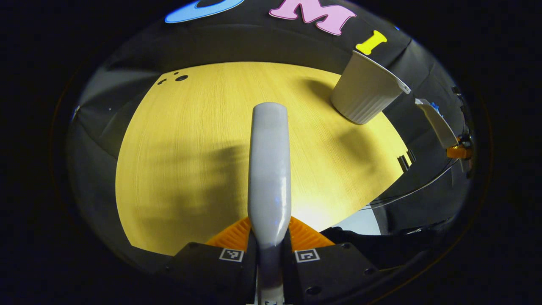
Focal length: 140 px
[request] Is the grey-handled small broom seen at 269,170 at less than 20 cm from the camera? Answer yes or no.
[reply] yes
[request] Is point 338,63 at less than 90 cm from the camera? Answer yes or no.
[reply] yes
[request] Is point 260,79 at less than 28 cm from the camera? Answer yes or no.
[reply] no
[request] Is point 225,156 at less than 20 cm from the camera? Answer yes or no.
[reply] no
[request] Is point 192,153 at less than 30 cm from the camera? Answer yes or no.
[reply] yes
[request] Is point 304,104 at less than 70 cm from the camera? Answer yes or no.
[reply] yes
